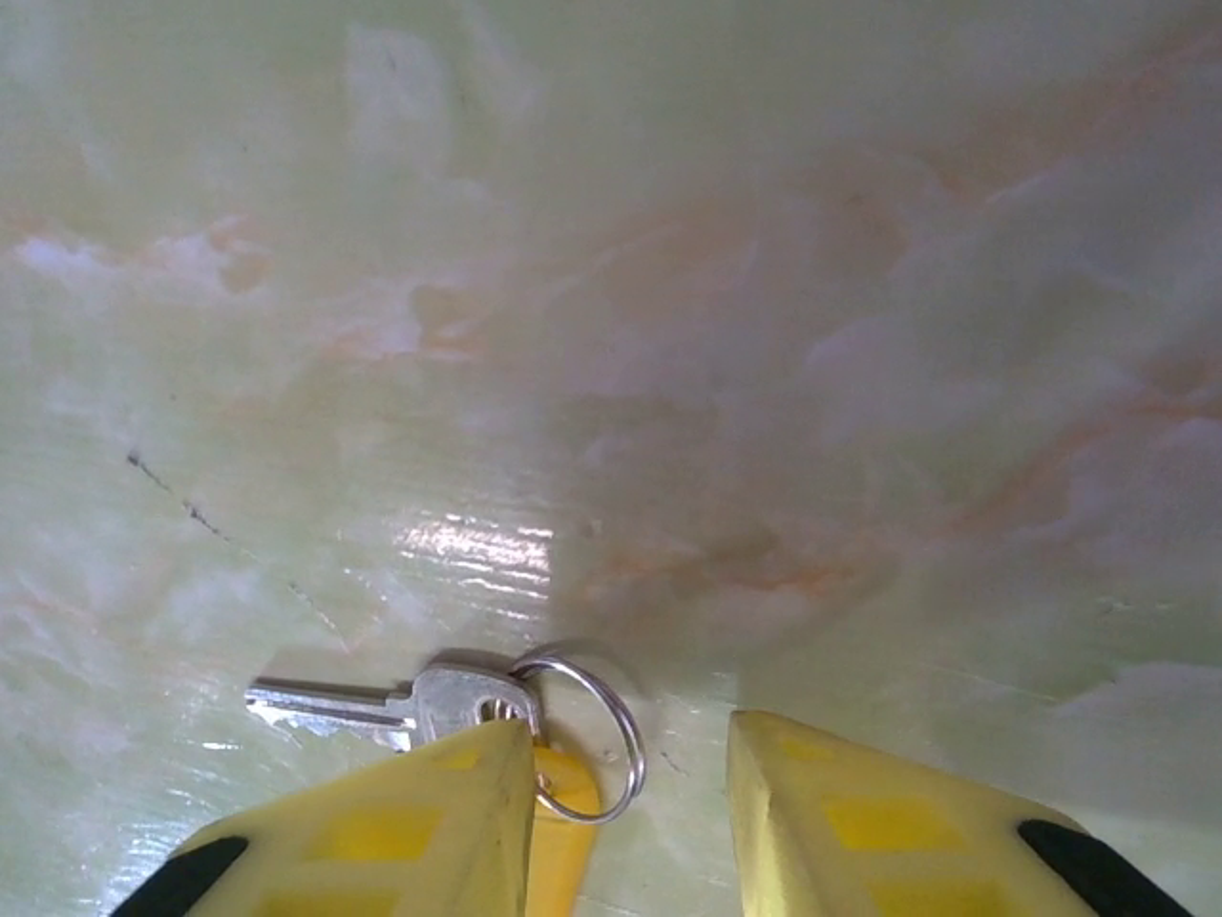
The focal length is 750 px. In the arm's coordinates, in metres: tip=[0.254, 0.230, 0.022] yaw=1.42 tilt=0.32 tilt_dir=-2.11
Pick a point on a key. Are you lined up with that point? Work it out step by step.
Key: pixel (451, 698)
Spot straight below the gripper: (651, 701)
Error right in the image: about -0.030 m
Error up in the image: about -0.005 m
Image right, in the arm's axes = (cos(yaw), sin(yaw)) = (cos(1.42), sin(1.42)) = (0.150, 0.989)
Image up, in the arm's axes = (-sin(yaw), cos(yaw)) = (-0.989, 0.150)
Move = error right * image right + error up * image up = -0.030 * (0.150, 0.989) + (-0.005) * (-0.989, 0.150) = (0.000, -0.030) m
New position = tip + move = (0.254, 0.230) + (0.000, -0.030) = (0.254, 0.200) m
Length of the move = sqrt(0.000^2 + (-0.030)^2) = 0.030 m
Lined up (within 0.02 m)? 0.030 >= 0.02, so no
